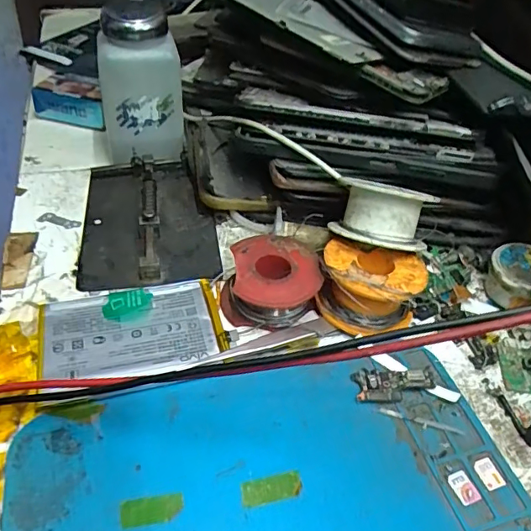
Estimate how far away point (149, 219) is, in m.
0.31
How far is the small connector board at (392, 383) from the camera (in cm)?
23.8
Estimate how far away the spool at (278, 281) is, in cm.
26.6
